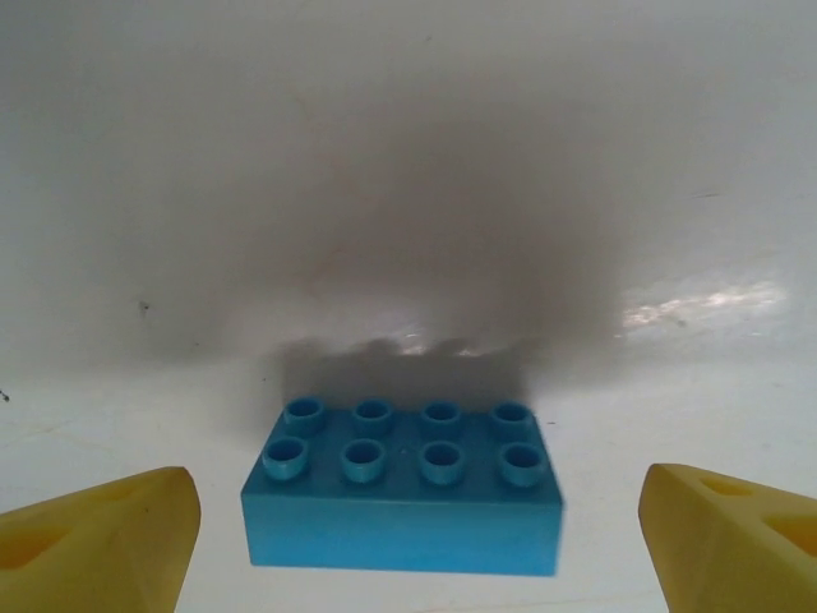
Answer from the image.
[request] distance left right from fingers to the light blue lego in centimetres? Just the number. Positive means right.
[reply] -0.3
